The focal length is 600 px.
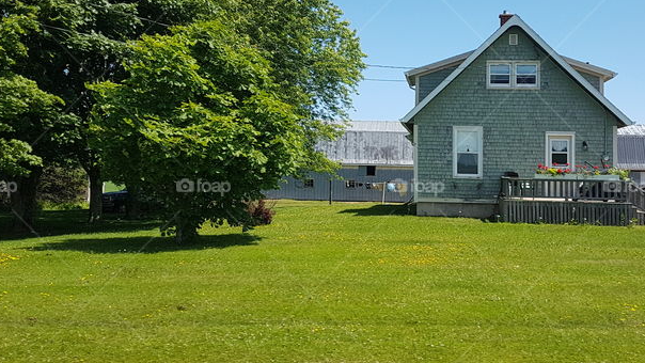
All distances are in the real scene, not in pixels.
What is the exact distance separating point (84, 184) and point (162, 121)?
31.0 m

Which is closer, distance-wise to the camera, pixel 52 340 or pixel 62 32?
pixel 52 340

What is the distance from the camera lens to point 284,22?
31.5 m

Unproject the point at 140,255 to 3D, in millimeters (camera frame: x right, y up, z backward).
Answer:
(-4525, -1854, -15888)

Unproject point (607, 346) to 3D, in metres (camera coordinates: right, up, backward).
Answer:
(3.55, -2.07, -7.19)

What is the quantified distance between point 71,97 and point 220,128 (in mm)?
10050

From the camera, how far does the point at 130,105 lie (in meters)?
17.6

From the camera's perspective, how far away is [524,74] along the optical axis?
24.2 metres

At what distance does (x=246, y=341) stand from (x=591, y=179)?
673 inches

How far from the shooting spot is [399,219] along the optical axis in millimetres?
23634

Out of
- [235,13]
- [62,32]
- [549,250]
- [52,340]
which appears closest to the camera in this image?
[52,340]

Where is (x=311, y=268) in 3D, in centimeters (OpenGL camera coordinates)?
(-21, -186, -1304)

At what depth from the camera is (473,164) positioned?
24.7 metres

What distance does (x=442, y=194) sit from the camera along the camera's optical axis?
2484cm

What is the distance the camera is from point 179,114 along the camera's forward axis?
17.2m

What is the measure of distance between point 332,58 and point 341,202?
17.2 metres

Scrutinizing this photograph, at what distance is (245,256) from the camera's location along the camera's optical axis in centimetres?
1510

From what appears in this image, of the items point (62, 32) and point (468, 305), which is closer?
point (468, 305)

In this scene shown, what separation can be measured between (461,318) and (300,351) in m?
2.54

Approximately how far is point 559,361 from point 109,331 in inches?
230

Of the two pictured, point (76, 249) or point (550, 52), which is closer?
point (76, 249)

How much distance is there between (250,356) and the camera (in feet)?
24.0

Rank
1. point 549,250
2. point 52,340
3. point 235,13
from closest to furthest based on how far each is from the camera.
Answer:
point 52,340
point 549,250
point 235,13
